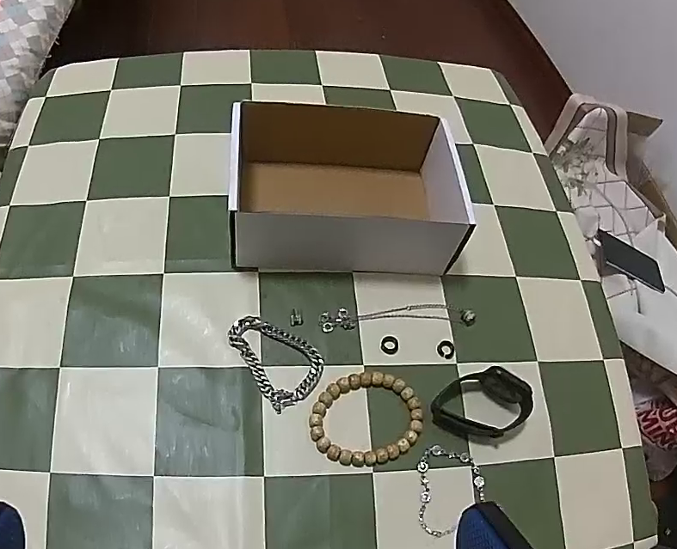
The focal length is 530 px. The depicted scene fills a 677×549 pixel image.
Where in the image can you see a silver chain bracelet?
(277, 357)

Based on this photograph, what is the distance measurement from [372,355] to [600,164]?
784 millimetres

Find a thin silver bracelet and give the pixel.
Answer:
(445, 485)

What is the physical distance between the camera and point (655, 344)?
692 millimetres

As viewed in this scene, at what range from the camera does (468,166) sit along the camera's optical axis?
51.3 centimetres

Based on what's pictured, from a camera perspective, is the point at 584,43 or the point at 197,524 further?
the point at 584,43

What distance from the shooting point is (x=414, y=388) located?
38.0cm

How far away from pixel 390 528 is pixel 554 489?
0.136 metres

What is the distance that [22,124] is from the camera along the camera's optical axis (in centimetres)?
46.2

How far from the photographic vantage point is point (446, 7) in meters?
1.565

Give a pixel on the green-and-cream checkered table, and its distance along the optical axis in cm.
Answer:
[79,318], 36.3 cm

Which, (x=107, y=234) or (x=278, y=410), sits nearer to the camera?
(x=278, y=410)

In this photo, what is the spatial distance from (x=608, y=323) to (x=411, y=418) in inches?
8.92

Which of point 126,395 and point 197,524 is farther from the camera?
point 126,395

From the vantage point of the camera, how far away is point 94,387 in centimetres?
33.7

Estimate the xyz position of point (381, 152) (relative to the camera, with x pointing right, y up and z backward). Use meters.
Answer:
(0.041, 0.110, -0.470)

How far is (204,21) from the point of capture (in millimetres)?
1318

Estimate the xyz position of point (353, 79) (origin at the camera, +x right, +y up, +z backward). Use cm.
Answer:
(2.3, 21.6, -55.8)

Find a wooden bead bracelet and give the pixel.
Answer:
(366, 416)

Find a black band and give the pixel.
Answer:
(482, 402)

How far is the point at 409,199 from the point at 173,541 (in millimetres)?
342

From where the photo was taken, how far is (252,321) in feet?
1.251
